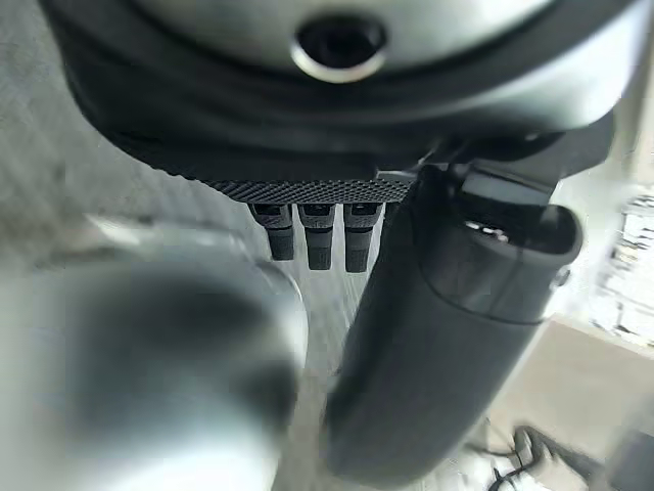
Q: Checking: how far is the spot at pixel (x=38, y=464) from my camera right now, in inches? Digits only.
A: 2.9
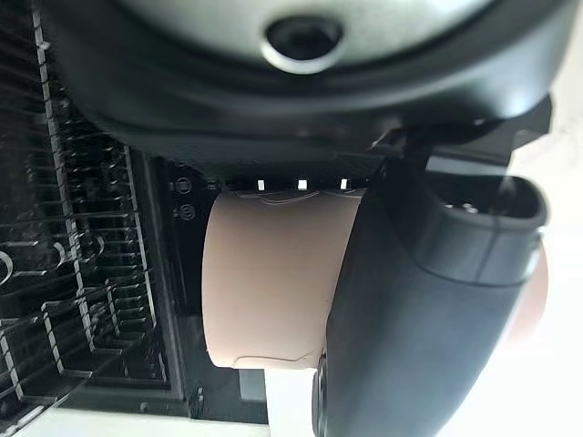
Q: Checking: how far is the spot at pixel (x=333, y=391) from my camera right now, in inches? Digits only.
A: 3.3
